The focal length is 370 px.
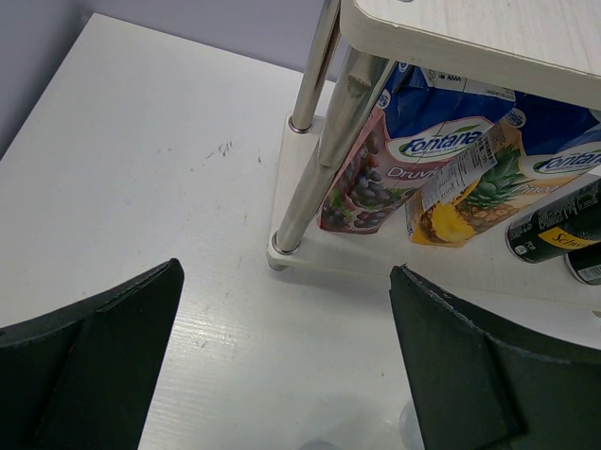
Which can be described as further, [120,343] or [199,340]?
[199,340]

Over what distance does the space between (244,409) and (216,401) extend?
3.1cm

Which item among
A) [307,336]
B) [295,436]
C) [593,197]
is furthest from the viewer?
[307,336]

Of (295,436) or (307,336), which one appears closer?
(295,436)

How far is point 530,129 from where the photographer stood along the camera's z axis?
0.263 meters

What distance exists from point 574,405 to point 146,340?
10.9cm

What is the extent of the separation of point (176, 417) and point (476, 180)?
1.203 ft

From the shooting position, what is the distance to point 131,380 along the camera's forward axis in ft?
0.348

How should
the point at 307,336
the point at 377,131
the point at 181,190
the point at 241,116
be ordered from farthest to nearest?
1. the point at 241,116
2. the point at 181,190
3. the point at 307,336
4. the point at 377,131

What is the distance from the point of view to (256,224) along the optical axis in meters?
0.470

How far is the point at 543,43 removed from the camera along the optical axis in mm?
151

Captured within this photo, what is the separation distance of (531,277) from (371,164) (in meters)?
0.292

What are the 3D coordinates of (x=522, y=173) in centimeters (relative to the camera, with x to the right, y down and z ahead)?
(16.9, -3.9, 27.9)

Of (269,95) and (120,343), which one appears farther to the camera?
(269,95)

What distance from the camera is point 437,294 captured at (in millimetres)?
109

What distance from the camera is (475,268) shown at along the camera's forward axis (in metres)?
0.431

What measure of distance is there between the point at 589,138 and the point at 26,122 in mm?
585

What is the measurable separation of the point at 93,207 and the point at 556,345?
474 mm

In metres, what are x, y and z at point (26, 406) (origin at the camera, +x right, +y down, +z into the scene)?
(-0.050, 0.033, 0.066)

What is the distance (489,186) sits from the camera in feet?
1.011

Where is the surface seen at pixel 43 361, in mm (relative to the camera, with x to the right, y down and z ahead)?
(-49, 26, 70)

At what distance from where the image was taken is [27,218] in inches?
16.45

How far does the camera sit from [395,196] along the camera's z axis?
31.3 cm
